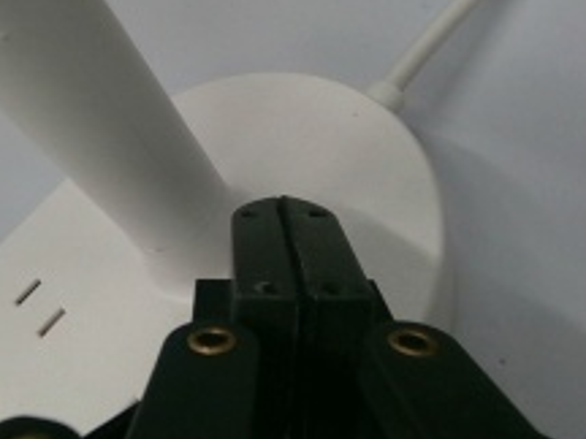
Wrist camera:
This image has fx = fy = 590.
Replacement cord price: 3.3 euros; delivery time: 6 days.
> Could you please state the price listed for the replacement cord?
The listed price of the replacement cord is 3.3 euros.
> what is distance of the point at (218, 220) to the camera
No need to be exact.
10 cm.
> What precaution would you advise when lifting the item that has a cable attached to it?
Unplug it and avoid pulling the cord.
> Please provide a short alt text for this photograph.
Black gripper above a white round base
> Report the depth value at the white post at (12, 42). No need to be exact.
Roughly 7 cm from the viewpoint.
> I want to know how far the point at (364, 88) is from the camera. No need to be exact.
It's 18 cm away.
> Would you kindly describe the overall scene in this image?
A black gripper with closed jaws and brass-coloured ringed holes extends up from the bottom of the view. Behind it is a white object with a rounded base, a thick cylindrical post and a cord at the back. Two short dark slots are visible on the white surface at the left, and the surroundings are a plain pale grey.
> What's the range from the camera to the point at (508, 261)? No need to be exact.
The depth is 14 cm.
